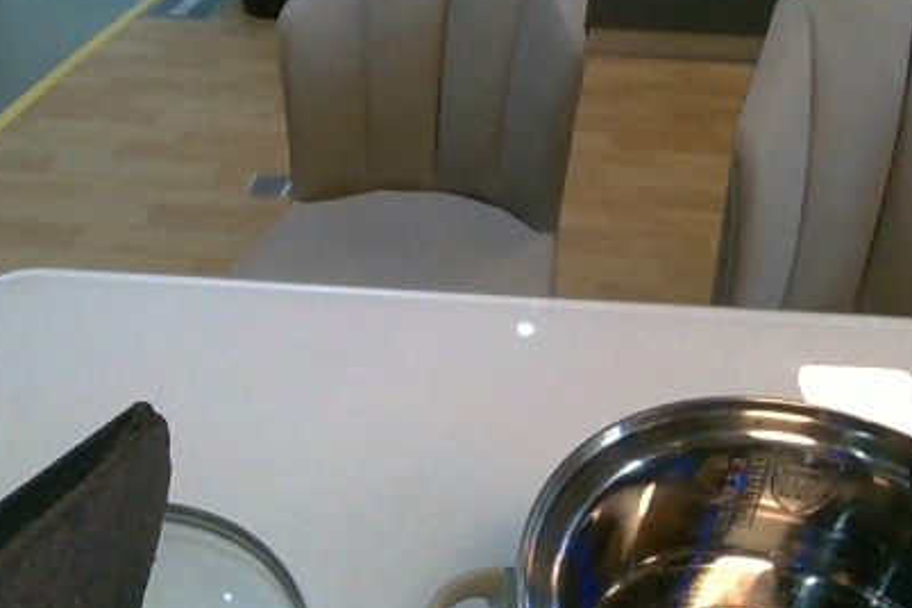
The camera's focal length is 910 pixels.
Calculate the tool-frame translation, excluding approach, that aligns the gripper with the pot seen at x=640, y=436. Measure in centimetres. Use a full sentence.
To line the gripper up with the pot seen at x=640, y=436 in its own frame, it should move 7.8 centimetres right and 21.3 centimetres down.
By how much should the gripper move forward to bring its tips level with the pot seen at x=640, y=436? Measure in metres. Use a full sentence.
Moving straight along its axis, the tool tip reaches the level of the pot seen at x=640, y=436 after 0.243 metres.
